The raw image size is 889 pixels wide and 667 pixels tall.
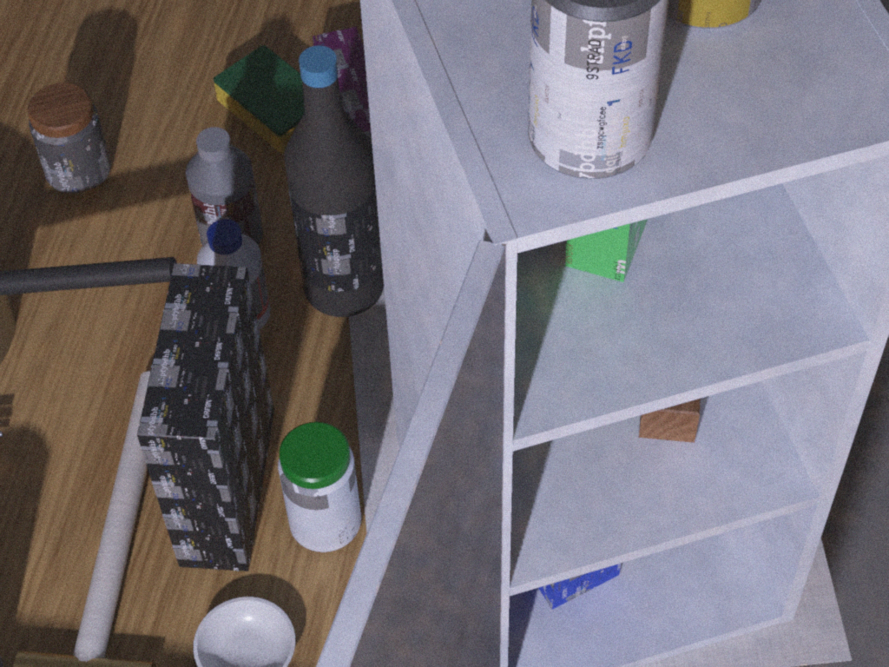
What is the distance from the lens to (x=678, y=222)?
1.13 meters

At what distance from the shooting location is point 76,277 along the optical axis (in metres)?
1.49

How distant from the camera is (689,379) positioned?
3.473ft

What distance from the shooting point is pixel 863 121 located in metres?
0.91

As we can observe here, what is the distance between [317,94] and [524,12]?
1.442 feet

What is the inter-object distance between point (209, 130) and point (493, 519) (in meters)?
0.61

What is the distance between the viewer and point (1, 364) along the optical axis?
1.57 m

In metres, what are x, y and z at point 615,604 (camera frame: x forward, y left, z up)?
(1.406, -0.140, -0.222)

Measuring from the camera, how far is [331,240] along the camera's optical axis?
1497mm

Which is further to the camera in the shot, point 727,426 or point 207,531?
point 207,531

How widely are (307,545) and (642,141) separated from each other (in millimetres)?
664

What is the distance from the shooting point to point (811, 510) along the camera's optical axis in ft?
4.13

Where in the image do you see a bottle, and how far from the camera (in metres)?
(222,185), 1.555 metres

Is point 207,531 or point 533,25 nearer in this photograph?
point 533,25

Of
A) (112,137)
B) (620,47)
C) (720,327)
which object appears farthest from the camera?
(112,137)

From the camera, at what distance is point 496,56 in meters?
0.95

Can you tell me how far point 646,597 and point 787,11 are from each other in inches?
23.57

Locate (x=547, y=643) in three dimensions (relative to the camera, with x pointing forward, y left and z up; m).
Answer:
(1.388, -0.083, -0.250)
